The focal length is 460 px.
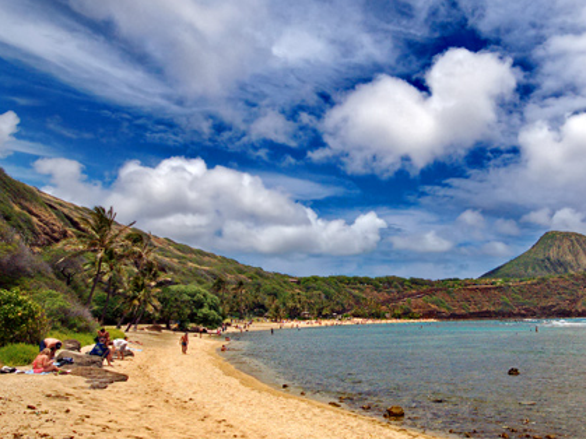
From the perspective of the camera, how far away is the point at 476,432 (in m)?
14.1

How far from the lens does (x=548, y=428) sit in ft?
45.7

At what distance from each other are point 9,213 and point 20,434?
60.0m

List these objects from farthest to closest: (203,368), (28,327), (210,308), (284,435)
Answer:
(210,308)
(203,368)
(28,327)
(284,435)

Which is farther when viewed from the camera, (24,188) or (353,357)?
(24,188)

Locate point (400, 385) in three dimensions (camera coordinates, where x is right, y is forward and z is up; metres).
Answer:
(6.07, 24.66, -9.17)

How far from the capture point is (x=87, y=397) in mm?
15912

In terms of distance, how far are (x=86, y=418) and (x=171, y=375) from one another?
13.4m

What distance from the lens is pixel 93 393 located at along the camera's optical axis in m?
16.9

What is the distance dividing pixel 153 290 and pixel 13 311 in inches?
2128

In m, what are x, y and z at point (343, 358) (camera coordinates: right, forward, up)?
(4.91, 41.54, -12.61)

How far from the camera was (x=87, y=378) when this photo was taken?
775 inches

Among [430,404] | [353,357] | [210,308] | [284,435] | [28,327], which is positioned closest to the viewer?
[284,435]

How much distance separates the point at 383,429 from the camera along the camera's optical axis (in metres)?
14.6

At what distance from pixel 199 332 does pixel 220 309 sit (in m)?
5.05

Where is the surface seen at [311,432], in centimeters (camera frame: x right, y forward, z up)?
(70, 1412, -646)

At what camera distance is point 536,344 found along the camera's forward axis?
161 feet

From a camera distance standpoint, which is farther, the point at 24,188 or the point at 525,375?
the point at 24,188

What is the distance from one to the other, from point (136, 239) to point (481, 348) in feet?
139

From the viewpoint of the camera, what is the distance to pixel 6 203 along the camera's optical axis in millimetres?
66449

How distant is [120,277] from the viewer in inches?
2311

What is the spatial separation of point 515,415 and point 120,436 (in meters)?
13.1

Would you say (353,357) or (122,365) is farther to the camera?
(353,357)
